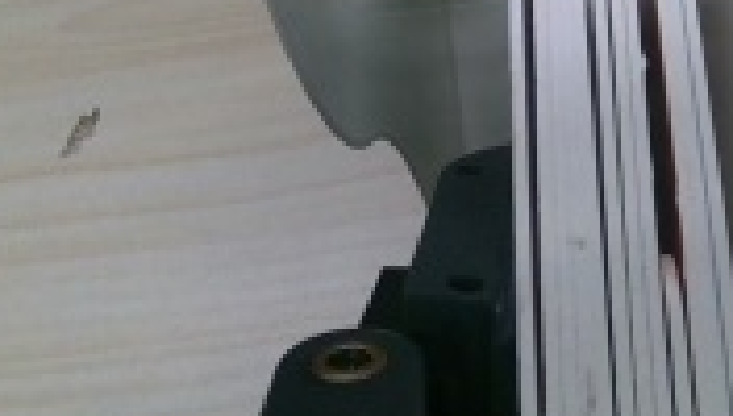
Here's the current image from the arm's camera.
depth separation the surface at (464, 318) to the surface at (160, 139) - 17.3 cm
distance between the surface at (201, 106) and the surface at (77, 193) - 3.7 cm
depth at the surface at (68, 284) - 23.3 cm
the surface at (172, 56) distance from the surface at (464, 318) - 20.4 cm
